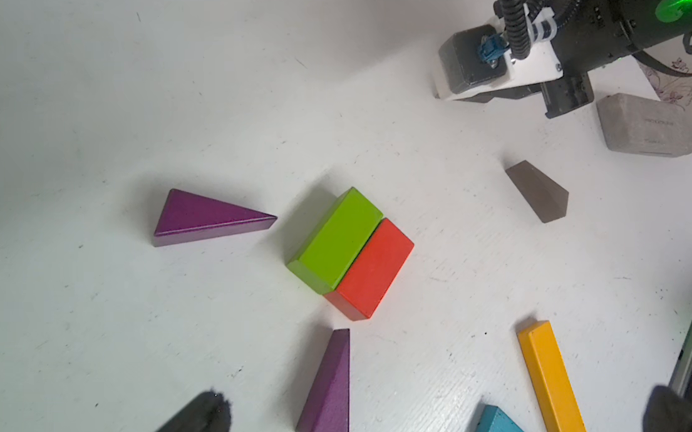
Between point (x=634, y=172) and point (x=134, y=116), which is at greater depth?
point (x=634, y=172)

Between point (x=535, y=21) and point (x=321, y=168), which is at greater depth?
point (x=321, y=168)

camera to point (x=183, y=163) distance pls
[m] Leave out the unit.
0.29

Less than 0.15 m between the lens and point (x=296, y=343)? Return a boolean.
false

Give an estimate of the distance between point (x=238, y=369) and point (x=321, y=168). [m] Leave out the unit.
0.13

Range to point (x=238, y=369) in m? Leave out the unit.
0.28

